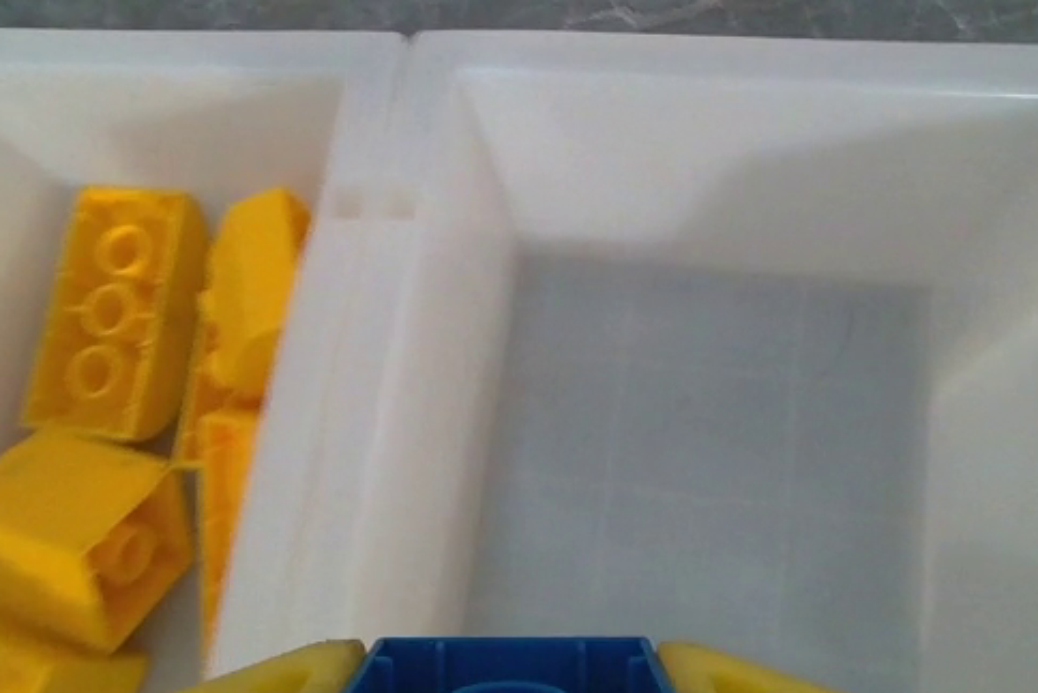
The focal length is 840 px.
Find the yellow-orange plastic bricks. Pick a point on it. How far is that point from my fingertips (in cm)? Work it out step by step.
Where the fingertips would meet: pixel (516, 686), depth ≈ 9.3 cm
Yellow-orange plastic bricks: pixel (93, 451), depth ≈ 19.4 cm
Forward = object depth - fingertip depth = 19.4 - 9.3 = 10.1 cm
Right of the fingertips ≈ -9.8 cm
Down from the fingertips ≈ -1.6 cm
Straight-line distance = √(forward² + right² + down²) = √(10.1² + (-9.8)² + (-1.6)²) = 14.2 cm
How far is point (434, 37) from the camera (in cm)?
15.0
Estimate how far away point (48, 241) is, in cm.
21.6
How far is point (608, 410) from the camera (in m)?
0.20
